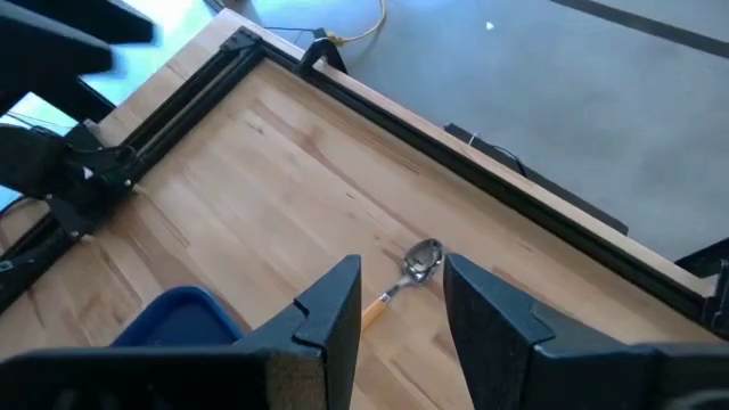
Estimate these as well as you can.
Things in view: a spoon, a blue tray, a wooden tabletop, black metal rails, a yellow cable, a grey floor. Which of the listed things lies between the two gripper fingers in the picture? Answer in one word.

Spoon

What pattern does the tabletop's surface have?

It has a wood-grain pattern of joined strips in lighter and darker brown tones.

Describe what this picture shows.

A black two-fingered gripper is held above a wooden table with a metal spoon and part of a blue container on it, with black rails along the table's edges and a grey floor beyond.

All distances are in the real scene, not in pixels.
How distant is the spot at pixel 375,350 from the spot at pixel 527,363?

391 mm.

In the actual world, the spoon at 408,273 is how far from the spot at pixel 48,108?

882 mm.

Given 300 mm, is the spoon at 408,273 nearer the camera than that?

Nope.

